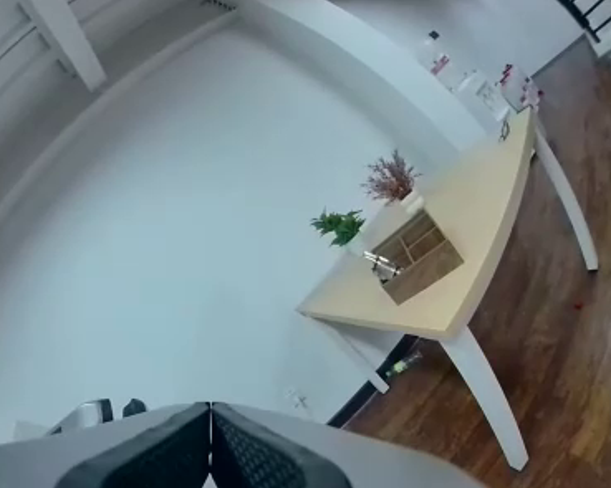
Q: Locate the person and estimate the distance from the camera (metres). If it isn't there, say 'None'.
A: None
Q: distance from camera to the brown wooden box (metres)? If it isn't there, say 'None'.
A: 0.65 metres
